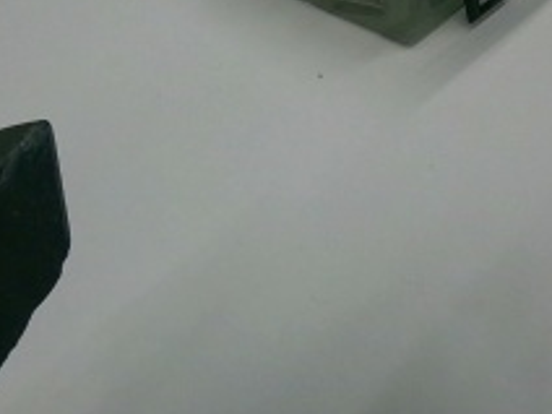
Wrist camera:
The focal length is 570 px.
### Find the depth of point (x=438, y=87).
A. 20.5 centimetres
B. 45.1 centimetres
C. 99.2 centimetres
A

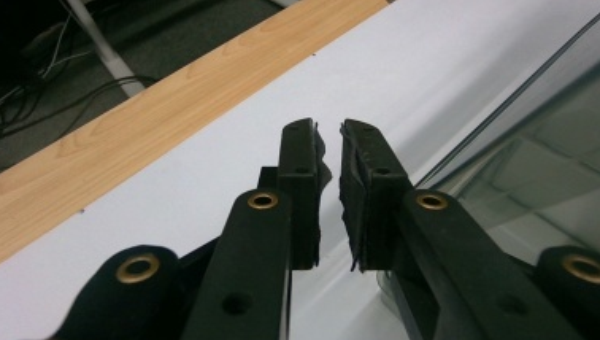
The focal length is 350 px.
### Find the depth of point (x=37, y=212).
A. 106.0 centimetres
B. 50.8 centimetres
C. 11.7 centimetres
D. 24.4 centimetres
D

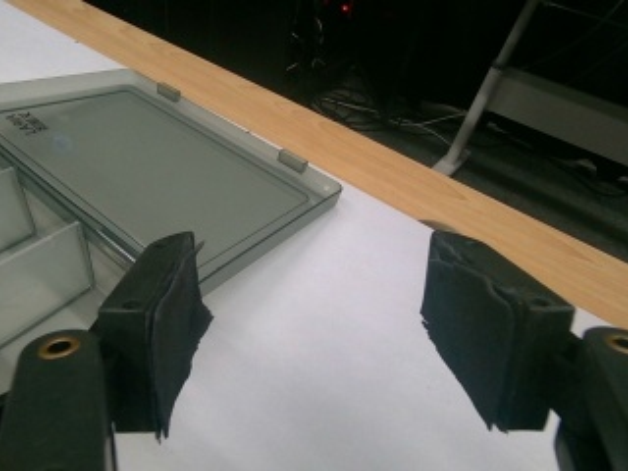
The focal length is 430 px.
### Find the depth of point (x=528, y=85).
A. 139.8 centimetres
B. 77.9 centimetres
A

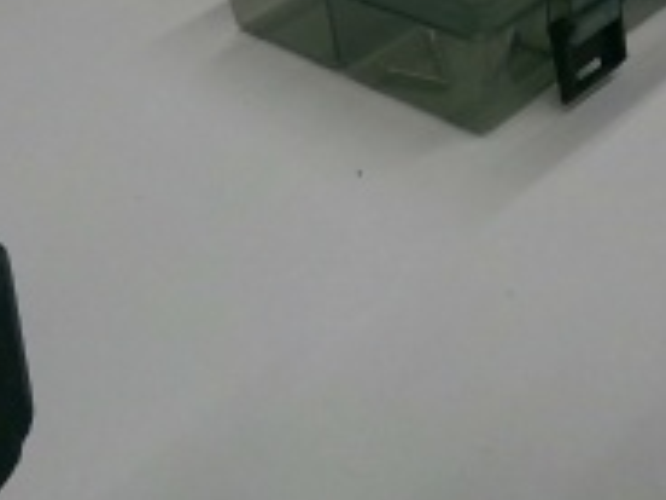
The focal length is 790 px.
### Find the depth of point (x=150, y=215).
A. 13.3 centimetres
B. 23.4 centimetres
B

